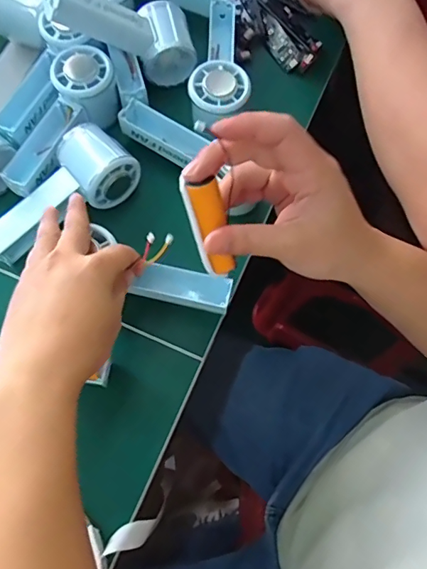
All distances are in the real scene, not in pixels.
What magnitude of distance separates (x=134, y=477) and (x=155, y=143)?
0.994ft

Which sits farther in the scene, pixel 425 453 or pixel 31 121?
pixel 31 121

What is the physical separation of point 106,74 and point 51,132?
0.248 ft

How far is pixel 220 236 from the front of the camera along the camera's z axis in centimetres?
29.6

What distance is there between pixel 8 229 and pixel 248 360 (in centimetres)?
31.2

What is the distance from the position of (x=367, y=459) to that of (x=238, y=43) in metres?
0.44

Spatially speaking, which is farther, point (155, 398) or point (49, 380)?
point (155, 398)

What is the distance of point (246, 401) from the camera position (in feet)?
1.78

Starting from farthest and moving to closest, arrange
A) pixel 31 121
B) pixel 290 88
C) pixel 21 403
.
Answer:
pixel 290 88
pixel 31 121
pixel 21 403

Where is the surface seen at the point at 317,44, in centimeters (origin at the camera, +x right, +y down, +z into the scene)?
(11.3, -26.2, 49.8)

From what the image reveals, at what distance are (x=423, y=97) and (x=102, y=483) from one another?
40.3 centimetres

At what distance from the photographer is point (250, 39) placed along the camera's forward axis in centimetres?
49.2

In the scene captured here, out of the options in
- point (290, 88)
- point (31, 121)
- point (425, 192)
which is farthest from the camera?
point (290, 88)

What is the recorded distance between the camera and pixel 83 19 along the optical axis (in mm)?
395

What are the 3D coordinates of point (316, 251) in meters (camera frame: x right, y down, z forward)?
(0.071, -0.023, 0.311)

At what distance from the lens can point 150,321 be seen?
0.40m

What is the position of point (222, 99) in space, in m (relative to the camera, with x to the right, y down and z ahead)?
(0.008, -0.169, 0.416)

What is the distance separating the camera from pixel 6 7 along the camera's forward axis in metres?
0.46

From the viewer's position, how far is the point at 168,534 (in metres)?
0.82

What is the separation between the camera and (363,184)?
523 millimetres

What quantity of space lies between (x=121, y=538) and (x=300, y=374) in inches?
12.01

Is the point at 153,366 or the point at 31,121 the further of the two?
the point at 31,121

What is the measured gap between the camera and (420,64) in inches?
14.37
